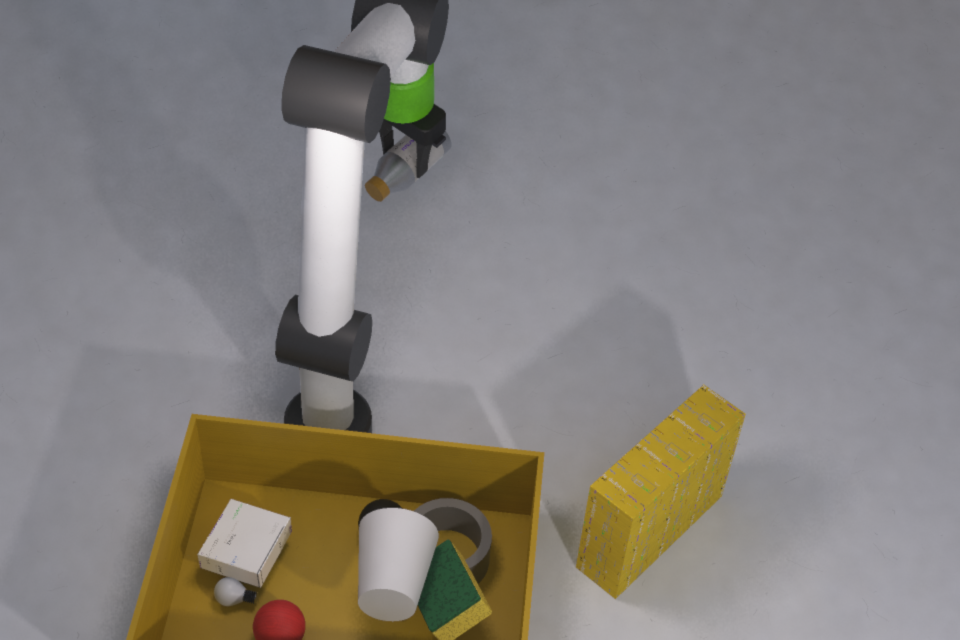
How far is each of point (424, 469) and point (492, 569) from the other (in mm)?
138

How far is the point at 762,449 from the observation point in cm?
185.2

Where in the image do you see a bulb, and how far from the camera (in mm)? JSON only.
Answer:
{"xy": [233, 592], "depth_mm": 1648}

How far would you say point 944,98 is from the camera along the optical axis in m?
2.321

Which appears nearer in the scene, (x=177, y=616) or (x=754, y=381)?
(x=177, y=616)

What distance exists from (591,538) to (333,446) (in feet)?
1.012

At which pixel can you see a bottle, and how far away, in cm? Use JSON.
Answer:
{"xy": [401, 167], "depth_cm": 184.5}

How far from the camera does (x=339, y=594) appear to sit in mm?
1684

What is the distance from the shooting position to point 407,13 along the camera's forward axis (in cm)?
161.9

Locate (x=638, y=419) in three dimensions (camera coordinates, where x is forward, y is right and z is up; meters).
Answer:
(1.874, 0.197, -0.124)

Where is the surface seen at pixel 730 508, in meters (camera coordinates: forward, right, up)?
(1.791, 0.298, -0.224)

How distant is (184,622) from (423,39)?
0.688 meters

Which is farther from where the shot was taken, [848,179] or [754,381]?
[848,179]

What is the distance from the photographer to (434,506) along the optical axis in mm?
1711

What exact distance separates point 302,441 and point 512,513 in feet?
0.864

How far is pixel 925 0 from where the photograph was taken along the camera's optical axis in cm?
248.7

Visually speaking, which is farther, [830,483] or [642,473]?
[830,483]

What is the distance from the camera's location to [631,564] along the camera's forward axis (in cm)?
167.0

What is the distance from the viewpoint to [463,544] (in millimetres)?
1736
